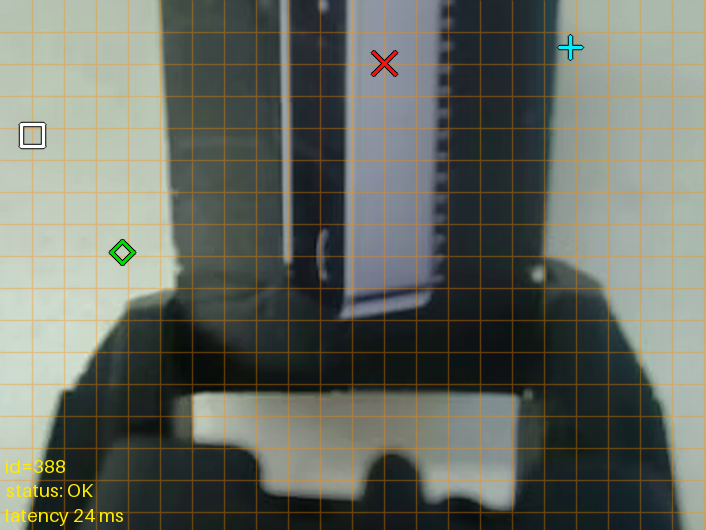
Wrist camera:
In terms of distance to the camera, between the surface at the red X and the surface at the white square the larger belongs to the surface at the white square.
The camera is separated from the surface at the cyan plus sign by 18 centimeters.
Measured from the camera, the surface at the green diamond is 16 centimeters away.
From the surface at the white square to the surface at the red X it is 12 centimeters.
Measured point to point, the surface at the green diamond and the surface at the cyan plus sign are 13 centimeters apart.
